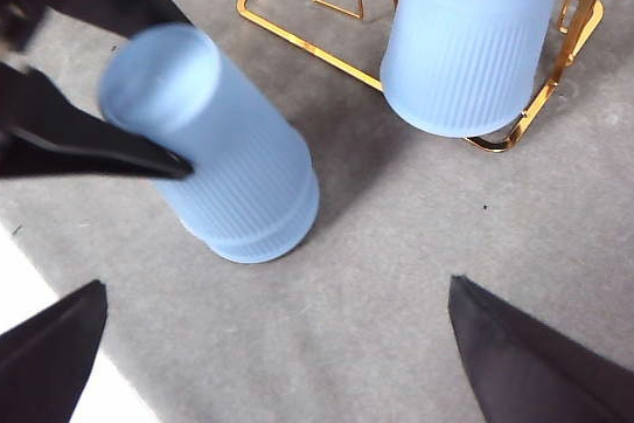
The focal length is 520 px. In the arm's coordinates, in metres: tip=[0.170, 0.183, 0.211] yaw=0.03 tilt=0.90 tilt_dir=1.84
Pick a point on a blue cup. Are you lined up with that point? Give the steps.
Blue cup: at (171, 89)
Going straight down, the gripper lands at: (372, 385)
Gap right in the image ≈ -0.056 m
Gap up in the image ≈ 0.096 m
Image right, in the arm's axes = (cos(yaw), sin(yaw)) = (cos(0.03), sin(0.03)) = (1.000, 0.030)
Image up, in the arm's axes = (-sin(yaw), cos(yaw)) = (-0.030, 1.000)
Move = gap right × image right + gap up × image up = -0.056 × (1.000, 0.030) + 0.096 × (-0.030, 1.000) = (-0.059, 0.094) m
Goal = tip + move = (0.170, 0.183) + (-0.059, 0.094) = (0.111, 0.277) m
Length of the move = √((-0.059)² + 0.094²) = 0.111 m
Lined up (within 0.02 m)? 0.111 ≥ 0.02, so no
